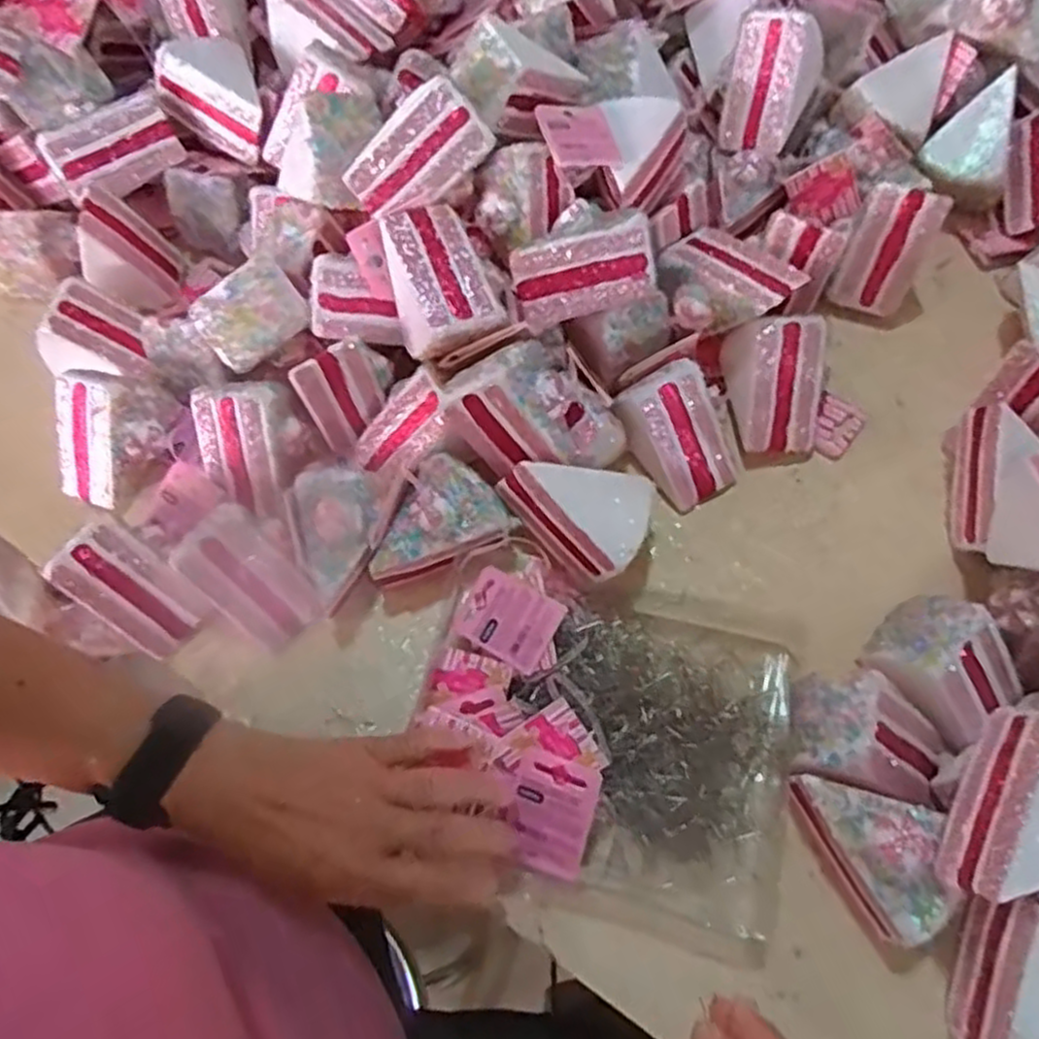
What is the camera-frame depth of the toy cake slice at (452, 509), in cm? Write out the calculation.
Edge pixels: (369, 573), (510, 512)
True size across the line of sight ~ 9.8 cm
Size in pixels = sqrt((510 - 369)**2 + (573 - 512)**2) = 154 px
Focal length ~ 760 px
Distance from the camera = focal length * true size / size in pixels = 760 * 9.8 / 154 = 48.4 cm
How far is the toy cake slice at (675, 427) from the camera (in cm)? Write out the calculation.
Edge pixels: (650, 374), (706, 502)
True size across the line of sight ~ 9.4 cm
Size in pixels = sqrt((706 - 650)**2 + (502 - 374)**2) = 140 px
Distance from the camera = focal length * true size / size in pixels = 760 * 9.4 / 140 = 51.0 cm
